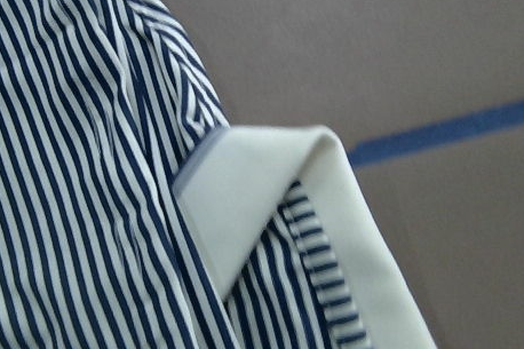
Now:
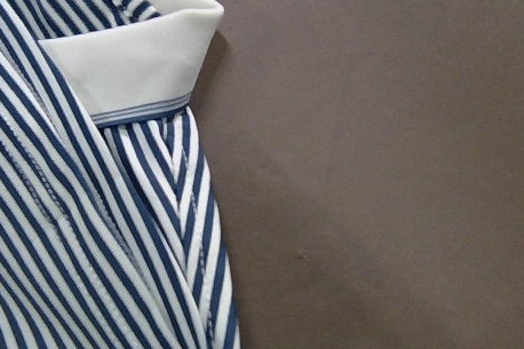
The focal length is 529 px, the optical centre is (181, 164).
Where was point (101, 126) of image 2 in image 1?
out of view
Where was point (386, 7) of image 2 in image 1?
out of view
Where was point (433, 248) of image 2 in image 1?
out of view
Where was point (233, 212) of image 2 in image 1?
out of view
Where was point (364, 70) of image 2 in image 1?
out of view
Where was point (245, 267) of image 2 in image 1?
out of view
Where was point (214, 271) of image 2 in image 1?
out of view
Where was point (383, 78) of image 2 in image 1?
out of view
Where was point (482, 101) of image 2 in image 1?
out of view
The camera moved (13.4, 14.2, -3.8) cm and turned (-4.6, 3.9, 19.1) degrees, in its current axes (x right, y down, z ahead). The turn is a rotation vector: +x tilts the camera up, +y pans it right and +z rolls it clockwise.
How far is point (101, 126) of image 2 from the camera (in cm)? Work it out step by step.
In image 1: out of view, so can't triangulate
Estimated depth ≈ 21.4 cm
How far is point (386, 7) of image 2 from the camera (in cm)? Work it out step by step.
In image 1: out of view, so can't triangulate
Estimated depth ≈ 21.1 cm
